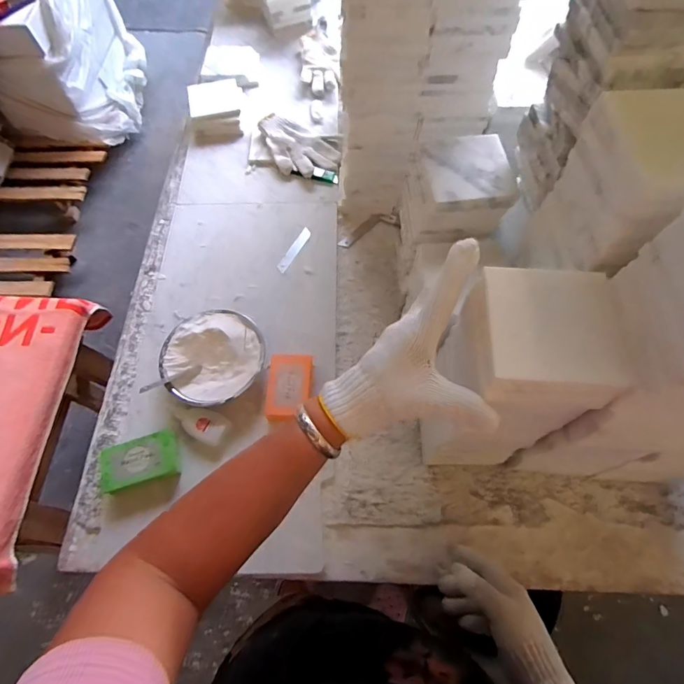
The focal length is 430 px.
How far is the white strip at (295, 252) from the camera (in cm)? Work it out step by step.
Opposite edges: (309, 229), (279, 271)
True size ≈ 9.2 cm
Apparent size = √((309 − 279)² + (271 − 229)²) = 52 px
Depth = focal length × true size / apparent size = 430 × 9.2 / 52 = 76.1 cm
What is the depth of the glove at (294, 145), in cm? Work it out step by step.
Opposite edges: (258, 127), (338, 170)
True size ≈ 18.0 cm
Apparent size = √((338 − 258)² + (170 − 127)²) = 91 px
Depth = focal length × true size / apparent size = 430 × 18.0 / 91 = 85.1 cm
